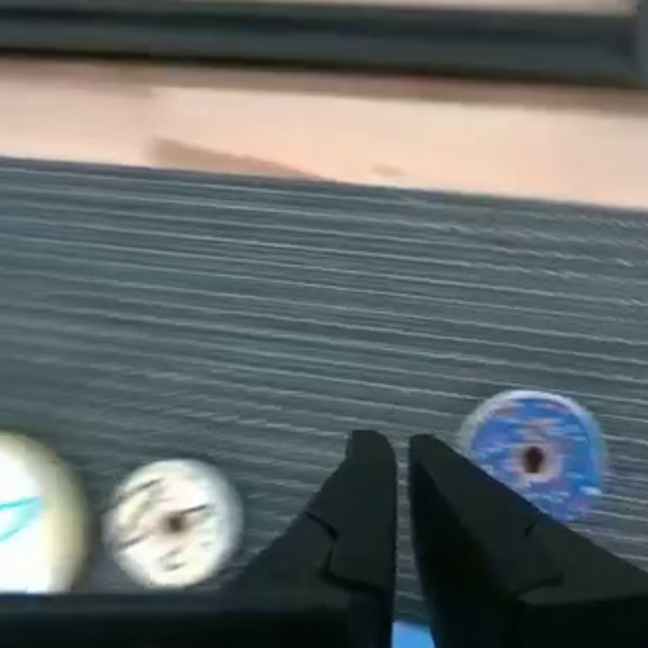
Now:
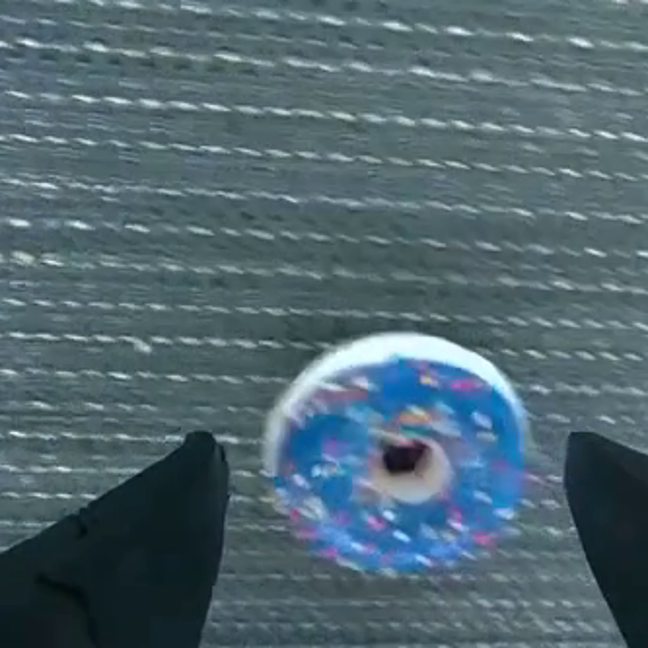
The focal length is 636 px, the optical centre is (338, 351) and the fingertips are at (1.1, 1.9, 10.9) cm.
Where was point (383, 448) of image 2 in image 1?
[517, 449]
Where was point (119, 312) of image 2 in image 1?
[385, 372]
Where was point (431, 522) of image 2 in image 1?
[549, 492]
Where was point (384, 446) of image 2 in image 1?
[517, 448]
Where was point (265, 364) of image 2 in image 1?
[455, 406]
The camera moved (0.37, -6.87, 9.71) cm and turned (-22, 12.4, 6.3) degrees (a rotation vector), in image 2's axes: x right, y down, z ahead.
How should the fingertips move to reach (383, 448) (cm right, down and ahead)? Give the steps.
Match in image 1: (517, 449)
Lens distortion: small
With the camera's turn undone = (517, 449) rotated by (22, -12.4, -6.3) degrees = (372, 189)
Shift in y = 189 - 448 = -259 px
Pixels from centre = 189 - 351 = -162 px
Depth = (focal length * move down - pixels from centre * move ahead) / shift = (636 * (-6.87) - (-162) * 9.71) / (-259) = (-4369.32 - (-1573.02)) / (-259) = -2796.3 / (-259) = 10.8 cm
Right of the camera = (x - centre x) * depth / focal length = (383 - 338) * 10.8 / 636 = 0.8 cm
Down from the camera = (y - centre y) * depth / focal length = (448 - 351) * 10.8 / 636 = 1.6 cm
From the fingertips = (right, down, depth) - fingertips = (0.8, 1.6, 10.8) - (1.1, 1.9, 10.9) = (-0.3, -0.3, -0.1) cm
Is that point where the fingertips would close? yes
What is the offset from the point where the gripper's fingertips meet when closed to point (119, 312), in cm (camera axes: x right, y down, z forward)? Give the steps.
Match in image 1: (385, 372)
Lens distortion: small
With the camera's turn undone = (385, 372) rotated by (22, -12.4, -6.3) degrees = (232, 119)
Shift in y = 119 - 312 = -193 px
Pixels from centre = 119 - 351 = -232 px
Depth = (focal length * move down - pixels from centre * move ahead) / shift = (636 * (-6.87) - (-232) * 9.71) / (-193) = (-4369.32 - (-2252.72)) / (-193) = -2116.6 / (-193) = 11.0 cm
Right of the camera = (x - centre x) * depth / focal length = (119 - 338) * 11.0 / 636 = -3.8 cm
Down from the camera = (y - centre y) * depth / focal length = (312 - 351) * 11.0 / 636 = -0.7 cm
From the fingertips = (right, down, depth) - fingertips = (-3.8, -0.7, 11.0) - (1.1, 1.9, 10.9) = (-4.9, -2.6, 0.1) cm
Is that point where the fingertips would close? no
